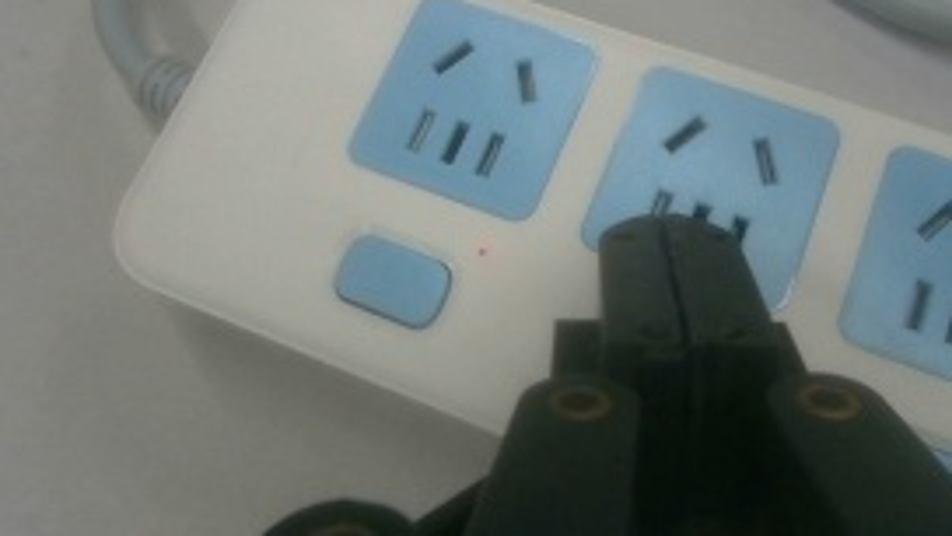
To grasp the blue button at (390, 275), what opening width is needed in cm?

1.0 cm

what length is the blue button at (390, 275)
1) 3.4 cm 2) 1.7 cm

2

Give me the range from the camera to the blue button at (390, 275).
1) 12.1 cm 2) 7.1 cm

1

